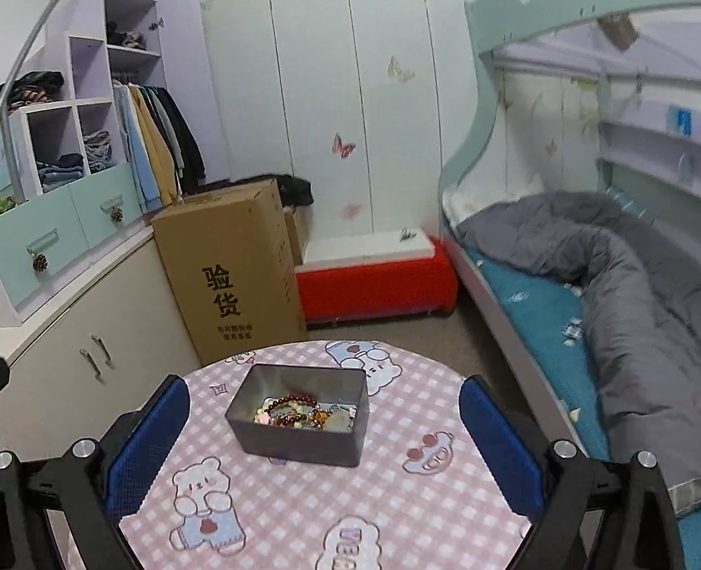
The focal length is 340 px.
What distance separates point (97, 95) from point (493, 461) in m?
1.556

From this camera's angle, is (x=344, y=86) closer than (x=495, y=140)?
Yes

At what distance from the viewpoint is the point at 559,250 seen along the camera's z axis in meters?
1.071

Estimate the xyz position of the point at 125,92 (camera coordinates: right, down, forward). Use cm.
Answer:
(-88.8, -78.3, 97.2)

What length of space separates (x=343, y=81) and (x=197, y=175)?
0.874 meters

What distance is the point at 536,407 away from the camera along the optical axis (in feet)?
2.682

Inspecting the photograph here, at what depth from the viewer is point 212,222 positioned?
107.7 cm

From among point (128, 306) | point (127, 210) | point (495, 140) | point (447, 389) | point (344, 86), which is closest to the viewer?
point (447, 389)

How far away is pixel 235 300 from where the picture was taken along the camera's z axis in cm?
123.4

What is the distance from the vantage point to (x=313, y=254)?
1695mm

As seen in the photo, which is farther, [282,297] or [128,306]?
[282,297]

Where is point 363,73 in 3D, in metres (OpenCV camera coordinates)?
(0.087, -1.057, 1.460)

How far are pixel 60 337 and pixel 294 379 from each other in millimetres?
709

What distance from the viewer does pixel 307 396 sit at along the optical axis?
0.421 m

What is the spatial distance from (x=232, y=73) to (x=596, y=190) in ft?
7.450

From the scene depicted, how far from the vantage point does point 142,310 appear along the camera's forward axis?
1018mm

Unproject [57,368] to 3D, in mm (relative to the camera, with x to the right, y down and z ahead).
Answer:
(-736, 218, 597)

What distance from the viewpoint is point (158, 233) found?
1087mm

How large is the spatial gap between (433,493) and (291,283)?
1.181 metres

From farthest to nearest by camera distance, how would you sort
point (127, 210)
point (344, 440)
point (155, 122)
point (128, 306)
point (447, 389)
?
point (155, 122), point (127, 210), point (128, 306), point (447, 389), point (344, 440)

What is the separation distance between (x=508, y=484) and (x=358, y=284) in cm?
153.1

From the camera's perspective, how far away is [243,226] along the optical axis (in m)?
1.093

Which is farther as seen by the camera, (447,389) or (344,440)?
(447,389)
